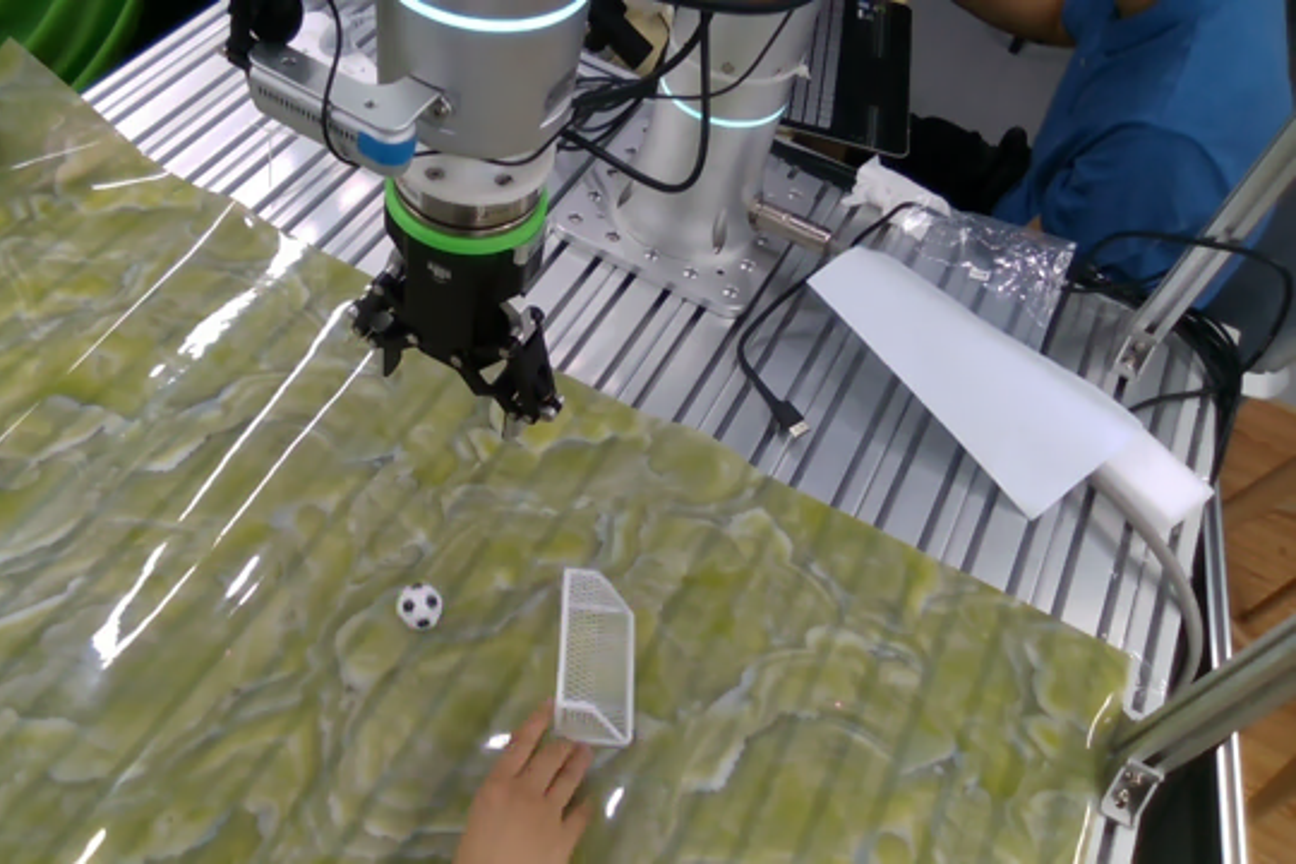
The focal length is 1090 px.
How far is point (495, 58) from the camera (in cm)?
48.4
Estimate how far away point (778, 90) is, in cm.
100.7
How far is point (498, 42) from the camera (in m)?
0.479
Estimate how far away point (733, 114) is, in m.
1.014
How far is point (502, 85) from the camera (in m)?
0.491
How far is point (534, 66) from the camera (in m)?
0.487
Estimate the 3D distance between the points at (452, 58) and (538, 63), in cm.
3.9
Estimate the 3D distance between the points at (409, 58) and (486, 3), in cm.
5.2
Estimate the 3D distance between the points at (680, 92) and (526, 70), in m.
0.576
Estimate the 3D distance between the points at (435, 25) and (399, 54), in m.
0.029
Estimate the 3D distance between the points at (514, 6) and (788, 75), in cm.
61.7
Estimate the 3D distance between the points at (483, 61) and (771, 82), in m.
0.589
